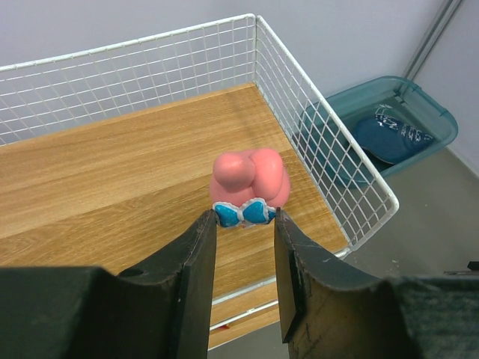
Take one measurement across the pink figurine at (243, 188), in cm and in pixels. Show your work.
Real span ≈ 4.2 cm
Edges: (209, 192), (290, 183)
Span in pixels = √((290 − 209)² + (192 − 183)²) = 81 px
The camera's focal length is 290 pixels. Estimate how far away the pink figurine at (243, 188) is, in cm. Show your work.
Depth = focal length × real span / span in pixels = 290 × 4.2 / 81 = 15.0 cm
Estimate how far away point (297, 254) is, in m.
0.09
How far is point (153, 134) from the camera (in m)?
0.27
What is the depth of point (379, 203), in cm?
68.9
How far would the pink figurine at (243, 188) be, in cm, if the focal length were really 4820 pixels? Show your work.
Depth = focal length × real span / span in pixels = 4820 × 4.2 / 81 = 249.9 cm
